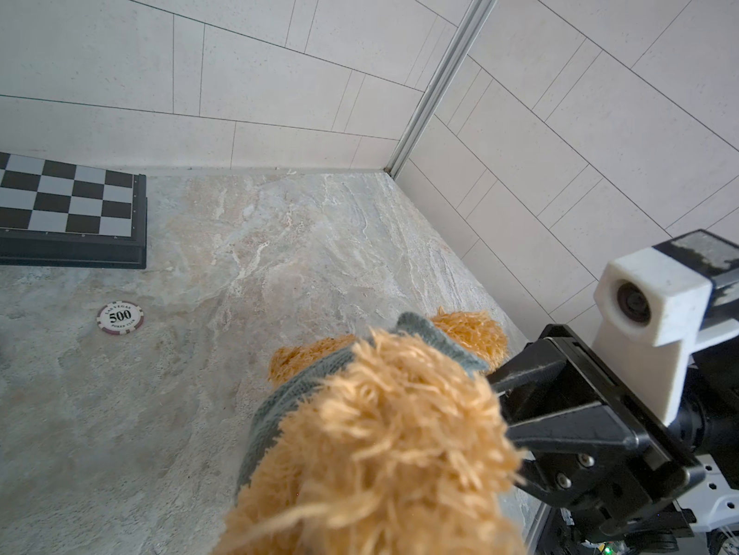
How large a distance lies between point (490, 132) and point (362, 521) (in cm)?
81.5

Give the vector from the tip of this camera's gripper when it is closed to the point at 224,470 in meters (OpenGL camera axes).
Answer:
(-0.146, -0.124, -0.211)

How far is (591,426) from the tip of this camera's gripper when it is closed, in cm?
12.2

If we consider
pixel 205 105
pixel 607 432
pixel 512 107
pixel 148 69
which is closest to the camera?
pixel 607 432

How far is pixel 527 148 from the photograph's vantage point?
686 mm

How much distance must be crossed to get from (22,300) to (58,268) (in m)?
0.046

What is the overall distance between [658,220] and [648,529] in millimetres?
479

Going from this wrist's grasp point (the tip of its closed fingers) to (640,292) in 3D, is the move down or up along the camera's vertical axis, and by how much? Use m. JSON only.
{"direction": "up", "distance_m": 0.050}

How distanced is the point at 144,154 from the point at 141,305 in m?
0.266

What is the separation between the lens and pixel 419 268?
0.668 metres

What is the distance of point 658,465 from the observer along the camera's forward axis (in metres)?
0.142

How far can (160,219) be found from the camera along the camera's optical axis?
44.9cm

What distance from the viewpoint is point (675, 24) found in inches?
20.09

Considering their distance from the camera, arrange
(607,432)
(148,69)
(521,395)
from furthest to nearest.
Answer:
(148,69)
(521,395)
(607,432)

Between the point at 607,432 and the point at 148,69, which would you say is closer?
the point at 607,432

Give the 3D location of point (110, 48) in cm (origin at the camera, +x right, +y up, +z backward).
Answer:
(-31.5, 26.0, -40.1)

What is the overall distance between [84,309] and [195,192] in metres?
0.237

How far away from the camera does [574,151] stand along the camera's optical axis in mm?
631

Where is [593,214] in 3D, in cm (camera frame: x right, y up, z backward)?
(45.8, 11.7, -62.8)

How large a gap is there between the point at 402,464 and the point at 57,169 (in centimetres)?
51.6

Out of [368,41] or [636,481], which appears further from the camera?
[368,41]

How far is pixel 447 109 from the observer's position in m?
0.791

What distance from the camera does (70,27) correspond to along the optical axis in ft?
1.214

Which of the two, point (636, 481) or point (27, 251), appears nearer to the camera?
point (636, 481)

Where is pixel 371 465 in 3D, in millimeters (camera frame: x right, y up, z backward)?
(0, -37, -64)

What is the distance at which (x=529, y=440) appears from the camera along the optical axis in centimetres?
14.7

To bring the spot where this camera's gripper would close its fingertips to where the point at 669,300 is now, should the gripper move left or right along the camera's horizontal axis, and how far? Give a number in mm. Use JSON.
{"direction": "right", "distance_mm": 116}
